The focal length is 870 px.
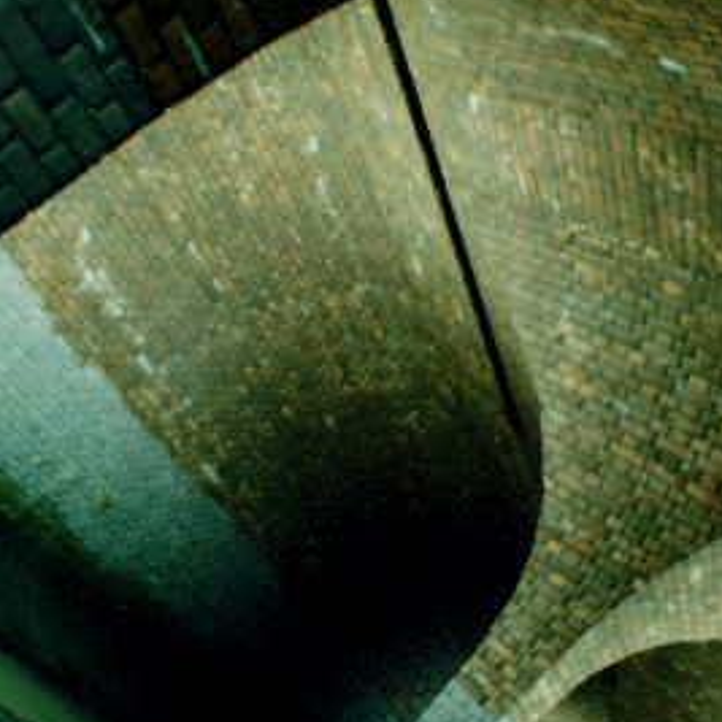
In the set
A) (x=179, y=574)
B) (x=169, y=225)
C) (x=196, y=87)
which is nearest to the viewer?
(x=196, y=87)

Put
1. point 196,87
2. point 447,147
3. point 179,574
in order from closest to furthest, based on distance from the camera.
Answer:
point 196,87
point 447,147
point 179,574

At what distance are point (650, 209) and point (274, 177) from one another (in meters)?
3.68

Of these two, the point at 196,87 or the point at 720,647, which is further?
the point at 720,647

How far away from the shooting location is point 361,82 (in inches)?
257

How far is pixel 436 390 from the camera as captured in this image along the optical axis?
9447mm

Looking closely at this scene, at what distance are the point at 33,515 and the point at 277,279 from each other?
334 centimetres

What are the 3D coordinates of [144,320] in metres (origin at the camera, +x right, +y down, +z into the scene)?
(-2.06, -0.32, 8.59)

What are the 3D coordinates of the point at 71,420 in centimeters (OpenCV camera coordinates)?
(-278, 63, 849)

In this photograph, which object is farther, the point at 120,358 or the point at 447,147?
the point at 120,358

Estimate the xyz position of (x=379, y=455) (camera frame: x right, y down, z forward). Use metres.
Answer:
(0.24, 1.21, 10.61)

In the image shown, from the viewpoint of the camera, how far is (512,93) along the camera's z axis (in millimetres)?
5551

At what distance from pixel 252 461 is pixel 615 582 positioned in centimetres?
525

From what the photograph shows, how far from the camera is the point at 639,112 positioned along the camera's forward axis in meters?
4.84

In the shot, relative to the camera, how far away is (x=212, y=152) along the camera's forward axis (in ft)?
25.8

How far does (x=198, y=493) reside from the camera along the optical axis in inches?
385

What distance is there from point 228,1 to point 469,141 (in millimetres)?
3764

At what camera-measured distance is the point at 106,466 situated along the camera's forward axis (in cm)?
891

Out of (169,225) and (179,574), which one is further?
(179,574)

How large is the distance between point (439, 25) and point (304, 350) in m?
4.47

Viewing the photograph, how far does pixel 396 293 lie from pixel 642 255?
3283 mm

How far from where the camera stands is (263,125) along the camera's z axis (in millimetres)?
7626

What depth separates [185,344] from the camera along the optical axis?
8931 millimetres
